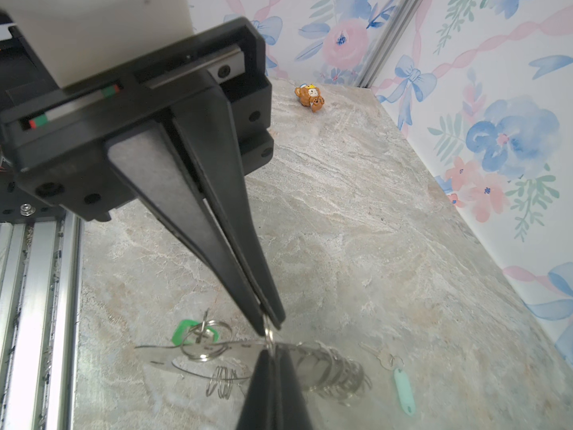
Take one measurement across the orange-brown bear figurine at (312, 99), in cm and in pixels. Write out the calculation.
Actual span: about 6.5 cm
Edges: (303, 84), (318, 109)
Span in pixels = sqrt((318 - 303)^2 + (109 - 84)^2) = 29 px
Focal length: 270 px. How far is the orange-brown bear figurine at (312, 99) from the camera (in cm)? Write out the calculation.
Distance from the camera = focal length * actual span / span in pixels = 270 * 6.5 / 29 = 60.5 cm
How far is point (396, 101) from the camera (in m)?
0.77
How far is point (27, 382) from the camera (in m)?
0.25
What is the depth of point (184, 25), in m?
0.10
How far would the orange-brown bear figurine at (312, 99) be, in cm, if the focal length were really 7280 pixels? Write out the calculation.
Distance from the camera = focal length * actual span / span in pixels = 7280 * 6.5 / 29 = 1631.7 cm
